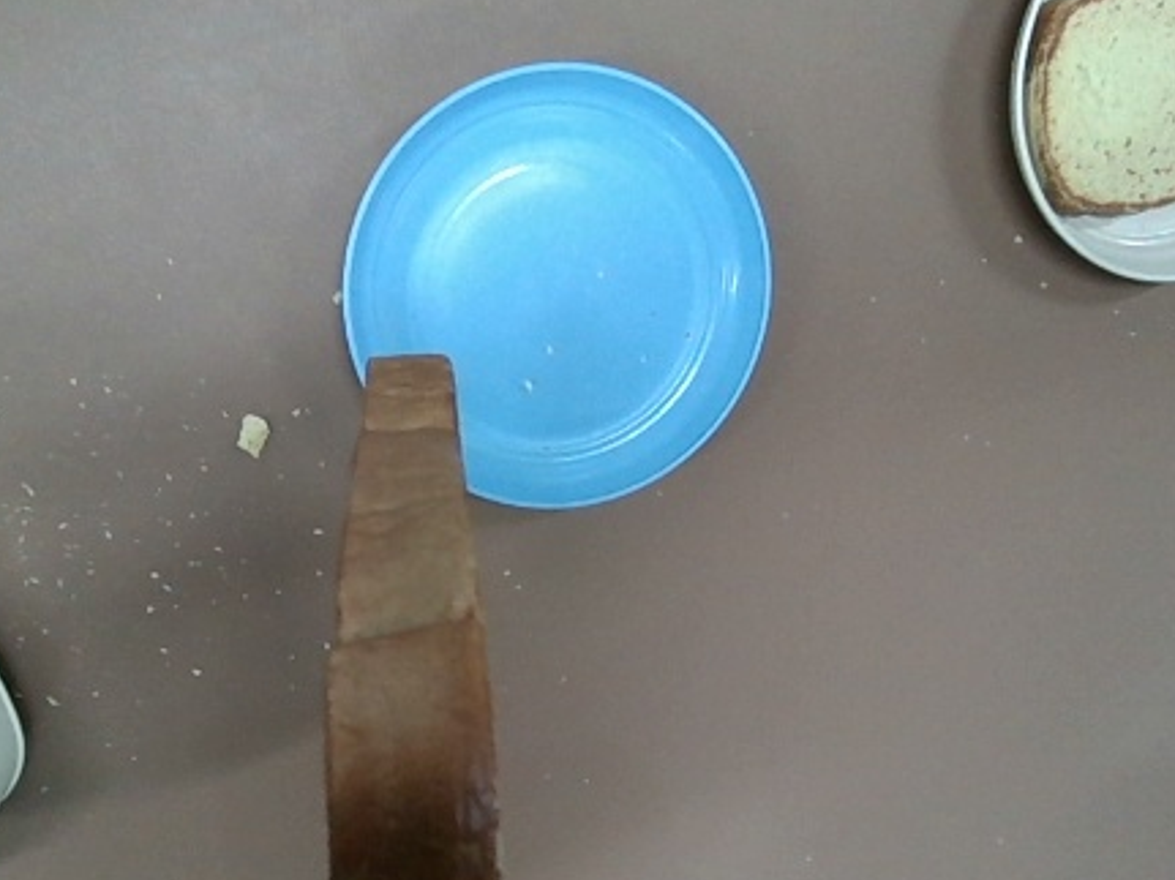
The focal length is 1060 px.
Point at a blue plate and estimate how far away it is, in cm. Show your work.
Location: (557, 235)
Edge pixels: (413, 125), (712, 431)
Span in the image = √((712 - 413)² + (431 - 125)²) = 428 px
Physical span ≈ 19.9 cm
Distance from the camera = focal length · physical span / span in the image = 1060 · 19.9 / 428 = 49.3 cm
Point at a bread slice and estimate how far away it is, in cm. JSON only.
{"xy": [1157, 72], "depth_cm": 49.5}
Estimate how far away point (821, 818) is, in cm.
61.9
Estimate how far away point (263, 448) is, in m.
0.497
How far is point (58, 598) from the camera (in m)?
0.500
